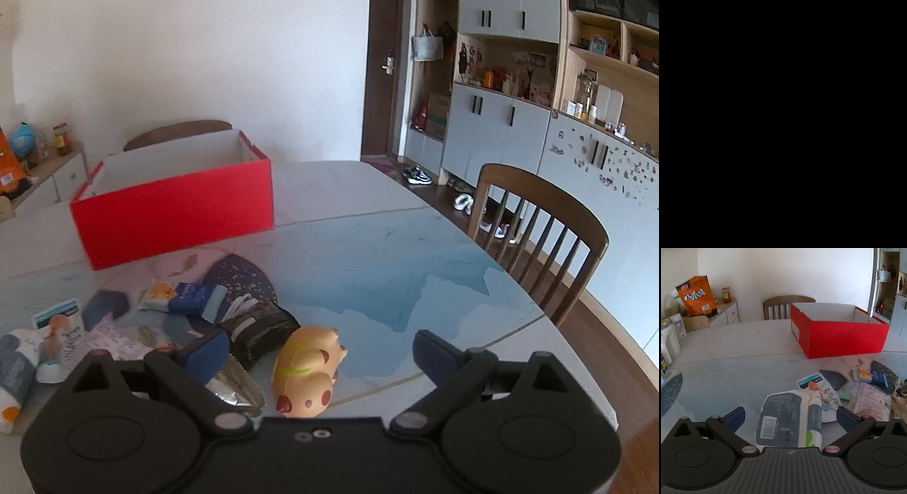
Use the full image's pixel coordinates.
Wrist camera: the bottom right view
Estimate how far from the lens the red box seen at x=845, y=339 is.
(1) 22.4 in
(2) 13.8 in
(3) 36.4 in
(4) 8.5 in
(2) 13.8 in
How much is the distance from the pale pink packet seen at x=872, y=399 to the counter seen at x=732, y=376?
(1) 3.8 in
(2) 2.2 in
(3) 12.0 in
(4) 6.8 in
(3) 12.0 in
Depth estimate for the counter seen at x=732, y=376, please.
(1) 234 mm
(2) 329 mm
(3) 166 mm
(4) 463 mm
(2) 329 mm
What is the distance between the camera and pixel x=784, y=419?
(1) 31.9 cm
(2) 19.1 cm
(2) 19.1 cm
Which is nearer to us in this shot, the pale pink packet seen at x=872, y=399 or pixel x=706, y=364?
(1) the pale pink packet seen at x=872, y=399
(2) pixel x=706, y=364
(1) the pale pink packet seen at x=872, y=399
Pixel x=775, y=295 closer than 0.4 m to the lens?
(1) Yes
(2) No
(2) No
